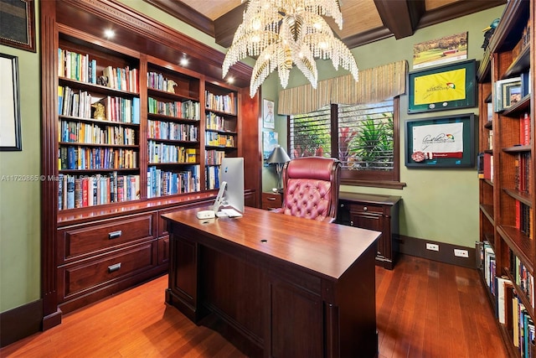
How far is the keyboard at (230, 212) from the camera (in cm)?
200.2
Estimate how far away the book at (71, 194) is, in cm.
217.0
